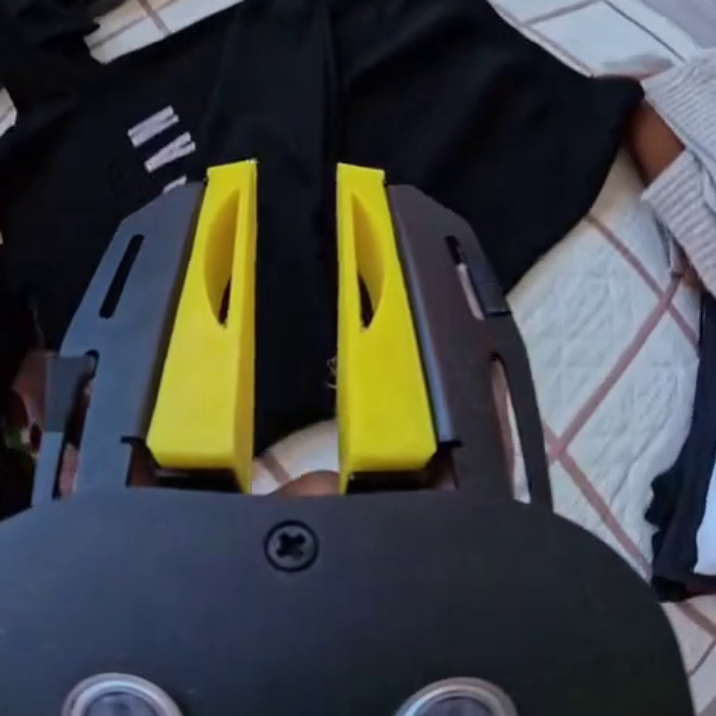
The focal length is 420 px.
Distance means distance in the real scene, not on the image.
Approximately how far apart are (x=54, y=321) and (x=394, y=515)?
47.9 cm

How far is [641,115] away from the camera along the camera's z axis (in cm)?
38.7

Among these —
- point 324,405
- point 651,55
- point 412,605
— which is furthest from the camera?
point 651,55

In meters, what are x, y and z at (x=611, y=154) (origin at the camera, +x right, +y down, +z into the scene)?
(0.293, -0.202, 0.397)

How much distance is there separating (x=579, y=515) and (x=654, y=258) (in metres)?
0.28

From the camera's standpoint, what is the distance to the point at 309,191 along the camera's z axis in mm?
408

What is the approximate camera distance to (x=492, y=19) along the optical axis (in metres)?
0.44

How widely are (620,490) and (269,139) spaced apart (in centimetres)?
51.9

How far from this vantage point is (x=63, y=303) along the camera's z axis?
0.39 m

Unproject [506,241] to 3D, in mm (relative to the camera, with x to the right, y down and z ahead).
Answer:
(153, -110, 413)

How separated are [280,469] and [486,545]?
0.35m

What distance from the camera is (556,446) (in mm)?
397

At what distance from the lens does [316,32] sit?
430mm

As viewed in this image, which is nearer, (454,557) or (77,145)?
(454,557)

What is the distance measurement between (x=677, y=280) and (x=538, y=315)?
0.19 metres

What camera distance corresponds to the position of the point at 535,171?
1.393 feet

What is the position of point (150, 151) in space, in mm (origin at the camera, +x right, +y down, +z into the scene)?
(-239, -226, 409)

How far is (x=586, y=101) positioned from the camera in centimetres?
40.9

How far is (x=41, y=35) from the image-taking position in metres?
0.34

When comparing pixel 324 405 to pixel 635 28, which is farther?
pixel 635 28

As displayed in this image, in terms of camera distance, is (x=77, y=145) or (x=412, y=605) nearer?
(x=412, y=605)

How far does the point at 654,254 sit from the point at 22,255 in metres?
0.75

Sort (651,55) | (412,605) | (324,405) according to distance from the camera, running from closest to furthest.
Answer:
1. (412,605)
2. (324,405)
3. (651,55)
